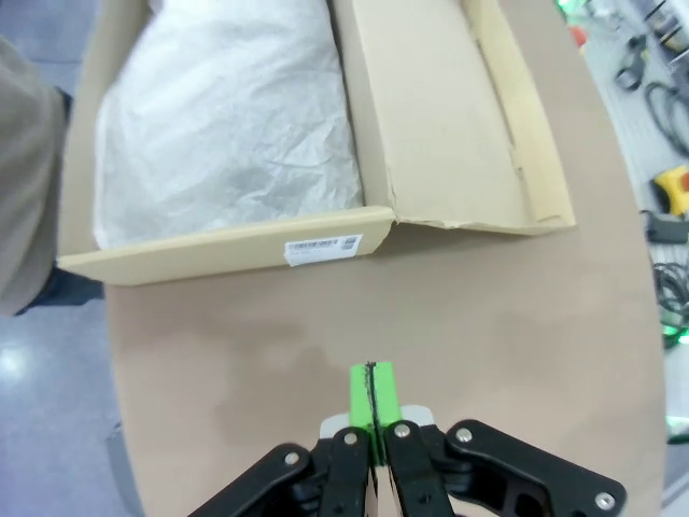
Question: How much deeper does point (58, 415) sit in the image than point (215, 127)? Give it in centimetres.
Answer: by 76.0 cm

Question: How much deeper does point (366, 23) sit in the image than point (343, 490)? Give it in centimetres.
Answer: by 16.6 cm

Question: How much deeper does point (272, 368) sit in the image than point (160, 189)? Give it in centimetres.
Answer: by 6.1 cm

Question: I need the actual distance from point (215, 127) to point (366, 23), not the on-screen one. Give it in centimetres.
Answer: Estimated: 13.6 cm.

Question: How far away does point (255, 33) sit from the point where this was shot? Give it in centimetres.
Answer: 26.6 cm or so.

Question: Estimate the real-world distance between point (343, 490) and point (272, 368). Give it in centimetres.
Answer: Straight line: 24.3 cm.

